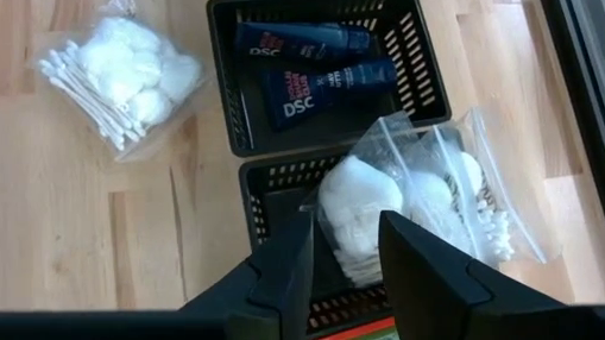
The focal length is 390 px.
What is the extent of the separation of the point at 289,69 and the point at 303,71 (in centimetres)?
1.2

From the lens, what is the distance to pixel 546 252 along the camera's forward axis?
0.218m

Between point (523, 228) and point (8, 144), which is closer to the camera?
point (523, 228)

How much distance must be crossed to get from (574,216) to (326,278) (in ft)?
0.746

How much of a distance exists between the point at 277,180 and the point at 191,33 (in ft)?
0.462

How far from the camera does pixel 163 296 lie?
0.894 feet

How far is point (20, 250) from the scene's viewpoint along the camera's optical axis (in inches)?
10.45

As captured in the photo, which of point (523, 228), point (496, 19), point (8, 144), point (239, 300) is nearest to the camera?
point (239, 300)

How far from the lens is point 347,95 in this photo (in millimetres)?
296

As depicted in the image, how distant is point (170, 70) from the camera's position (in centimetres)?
28.3

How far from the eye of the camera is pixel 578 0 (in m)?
0.353

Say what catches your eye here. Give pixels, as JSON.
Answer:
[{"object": "black mesh basket", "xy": [277, 181]}]

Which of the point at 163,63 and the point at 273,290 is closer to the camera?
the point at 273,290

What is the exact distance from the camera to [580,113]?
0.345 meters

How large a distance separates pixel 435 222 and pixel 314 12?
0.176 metres

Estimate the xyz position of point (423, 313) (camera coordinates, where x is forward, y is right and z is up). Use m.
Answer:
(0.075, 0.024, -0.028)

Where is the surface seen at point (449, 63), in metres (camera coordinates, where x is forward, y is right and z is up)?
(0.342, 0.132, 0.095)

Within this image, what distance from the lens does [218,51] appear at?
25.5 cm
